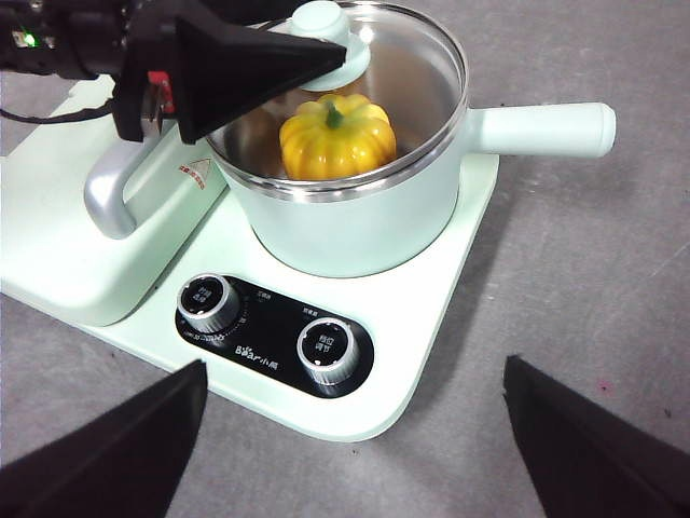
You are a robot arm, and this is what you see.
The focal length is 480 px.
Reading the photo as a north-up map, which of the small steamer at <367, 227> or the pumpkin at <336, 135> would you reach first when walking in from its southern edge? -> the small steamer
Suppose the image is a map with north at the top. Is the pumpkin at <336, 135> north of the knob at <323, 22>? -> no
